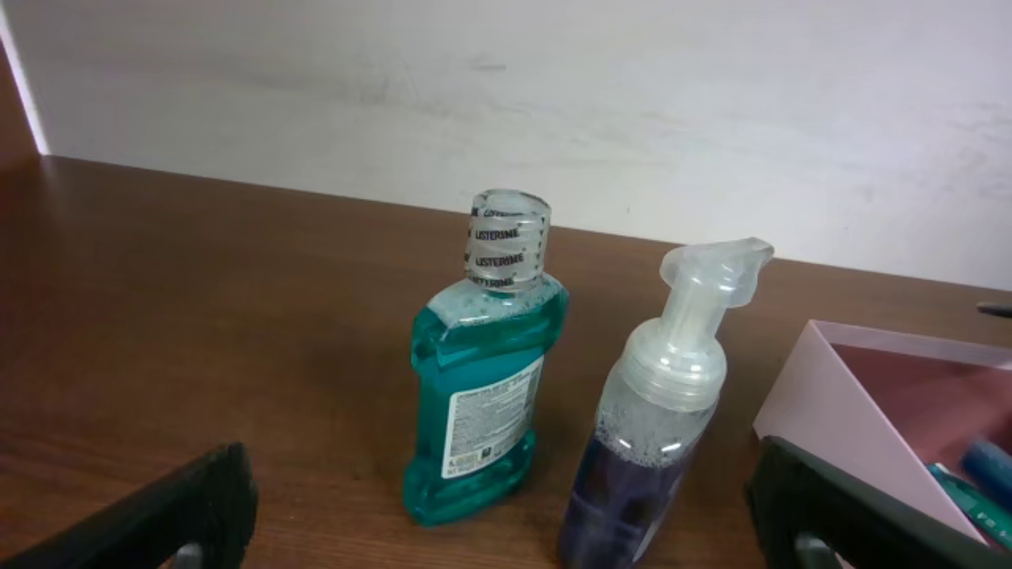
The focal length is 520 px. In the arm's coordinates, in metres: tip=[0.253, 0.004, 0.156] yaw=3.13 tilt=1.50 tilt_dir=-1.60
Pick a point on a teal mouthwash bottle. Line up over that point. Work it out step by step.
Teal mouthwash bottle: at (486, 331)
Going straight down, the gripper lands: below the image
Gap right in the image ~ -0.002 m
Gap up in the image ~ 0.103 m
Image right, in the arm's axes = (cos(yaw), sin(yaw)) = (cos(3.13), sin(3.13)) = (-1.000, 0.012)
Image up, in the arm's axes = (-sin(yaw), cos(yaw)) = (-0.012, -1.000)
Move = gap right * image right + gap up * image up = -0.002 * (-1.000, 0.012) + 0.103 * (-0.012, -1.000) = (0.001, -0.103) m
Goal = tip + move = (0.253, 0.004) + (0.001, -0.103) = (0.254, -0.099) m
Length of the move = sqrt(0.001**2 + (-0.103)**2) = 0.103 m
Lined up before moving (within 0.02 m)? 0.103 >= 0.02, so no
